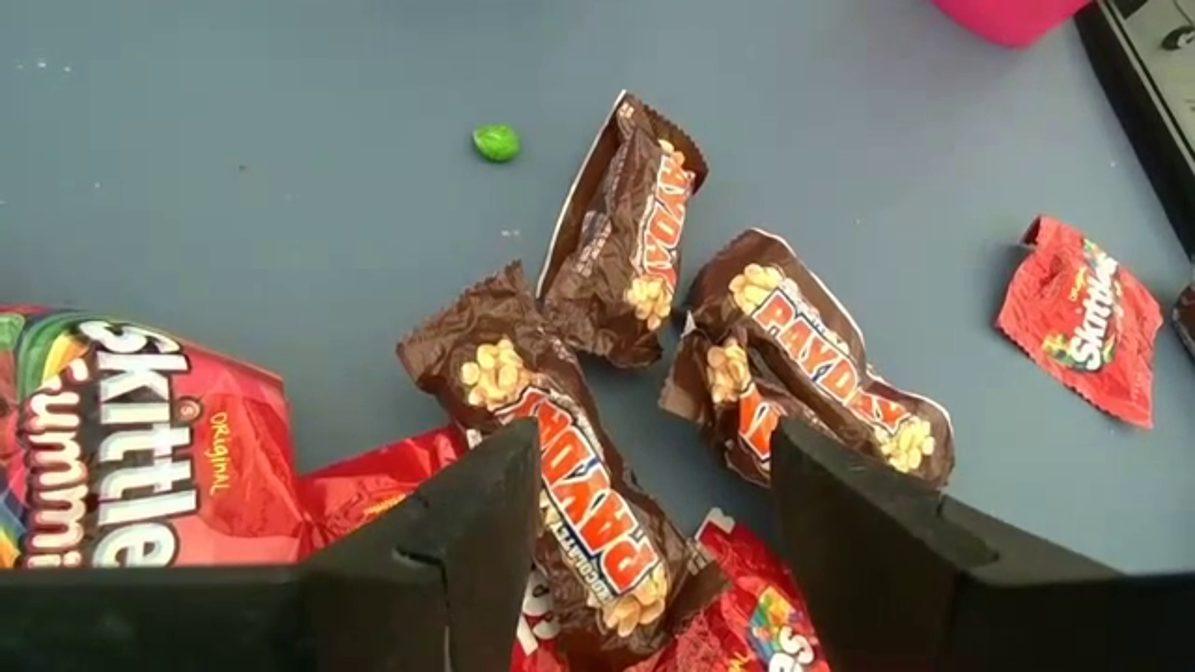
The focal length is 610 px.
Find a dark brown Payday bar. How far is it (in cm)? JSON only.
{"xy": [607, 280], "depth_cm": 16.3}
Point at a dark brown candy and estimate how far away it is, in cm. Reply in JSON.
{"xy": [770, 364], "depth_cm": 17.5}
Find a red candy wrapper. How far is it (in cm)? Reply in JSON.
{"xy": [1080, 314], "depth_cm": 25.0}
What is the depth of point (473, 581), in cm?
6.7
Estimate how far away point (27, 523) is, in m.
0.094
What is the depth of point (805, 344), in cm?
17.9
